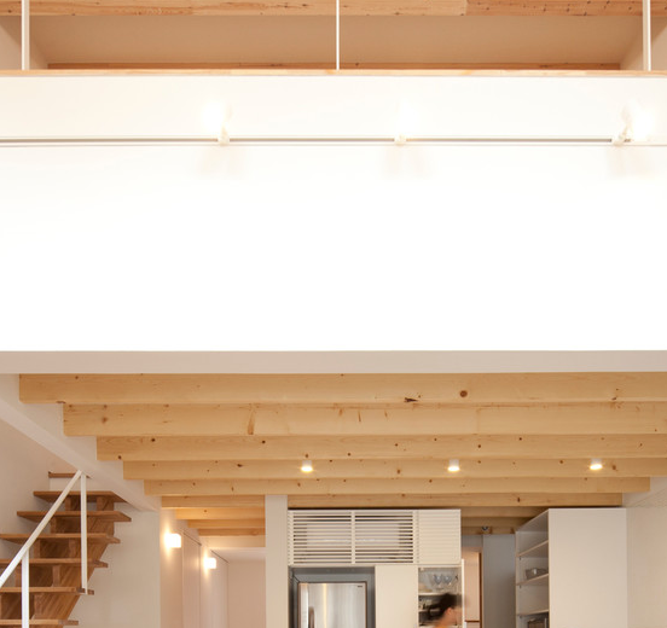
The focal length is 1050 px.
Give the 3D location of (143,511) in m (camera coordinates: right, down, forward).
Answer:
(-1.61, 1.67, 8.83)

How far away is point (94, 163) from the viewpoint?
434 centimetres

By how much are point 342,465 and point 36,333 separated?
368 centimetres

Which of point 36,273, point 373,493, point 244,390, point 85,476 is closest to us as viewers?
point 36,273

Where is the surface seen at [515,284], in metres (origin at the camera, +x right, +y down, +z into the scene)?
(0.73, -0.12, 4.26)

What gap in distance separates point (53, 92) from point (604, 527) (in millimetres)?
6467

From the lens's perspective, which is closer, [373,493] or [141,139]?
[141,139]

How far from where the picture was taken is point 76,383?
17.4 ft

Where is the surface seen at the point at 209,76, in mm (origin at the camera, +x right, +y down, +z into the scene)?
(-509, -971, 4410)

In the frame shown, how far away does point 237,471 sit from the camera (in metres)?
7.55

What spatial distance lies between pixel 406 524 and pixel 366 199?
18.6 ft

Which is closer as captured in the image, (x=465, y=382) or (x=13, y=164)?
(x=13, y=164)

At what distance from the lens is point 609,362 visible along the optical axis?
4.38 metres

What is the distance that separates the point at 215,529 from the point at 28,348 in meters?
7.14

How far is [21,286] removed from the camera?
13.9 ft

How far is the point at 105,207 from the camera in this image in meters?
4.31

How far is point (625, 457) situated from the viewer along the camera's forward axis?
700 centimetres

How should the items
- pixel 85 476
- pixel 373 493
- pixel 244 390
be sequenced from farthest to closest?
pixel 373 493, pixel 85 476, pixel 244 390

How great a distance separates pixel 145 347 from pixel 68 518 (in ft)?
13.1

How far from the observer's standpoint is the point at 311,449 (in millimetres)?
6786

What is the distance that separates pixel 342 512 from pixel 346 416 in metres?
3.64

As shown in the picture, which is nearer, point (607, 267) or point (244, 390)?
point (607, 267)

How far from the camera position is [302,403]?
572 centimetres
